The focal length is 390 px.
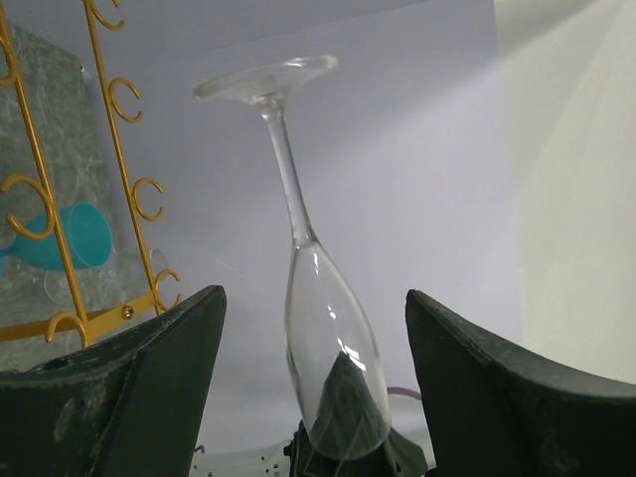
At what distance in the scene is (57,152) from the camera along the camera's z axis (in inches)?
27.34

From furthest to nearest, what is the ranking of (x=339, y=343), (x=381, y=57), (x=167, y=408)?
(x=381, y=57) > (x=339, y=343) > (x=167, y=408)

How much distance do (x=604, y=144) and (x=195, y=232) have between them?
3.055 feet

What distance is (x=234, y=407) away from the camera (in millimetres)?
930

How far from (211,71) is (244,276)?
45.7 centimetres

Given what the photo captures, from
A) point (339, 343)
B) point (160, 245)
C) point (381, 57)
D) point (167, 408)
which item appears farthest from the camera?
point (160, 245)

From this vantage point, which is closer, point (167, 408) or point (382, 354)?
point (167, 408)

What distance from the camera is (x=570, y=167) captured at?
0.86m

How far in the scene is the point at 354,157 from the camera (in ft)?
2.75

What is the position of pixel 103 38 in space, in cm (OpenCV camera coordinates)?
(-40.2, -38.2, 72.5)

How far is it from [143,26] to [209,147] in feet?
0.83

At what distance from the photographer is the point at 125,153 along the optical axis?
0.88 m

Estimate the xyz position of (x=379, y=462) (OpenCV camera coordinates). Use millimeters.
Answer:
(40, 144, 251)

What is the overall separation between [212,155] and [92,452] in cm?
85.1

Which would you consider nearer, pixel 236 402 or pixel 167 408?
pixel 167 408

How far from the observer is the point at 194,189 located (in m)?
0.87

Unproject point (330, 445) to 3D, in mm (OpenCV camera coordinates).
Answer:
(8, 116, 219)

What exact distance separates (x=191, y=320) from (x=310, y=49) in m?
0.83

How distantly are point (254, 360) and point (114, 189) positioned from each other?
500 millimetres

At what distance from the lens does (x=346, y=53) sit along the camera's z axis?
81.3 cm

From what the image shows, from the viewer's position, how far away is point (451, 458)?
0.307 ft

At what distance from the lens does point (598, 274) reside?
89.2 cm

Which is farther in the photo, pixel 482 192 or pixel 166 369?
pixel 482 192
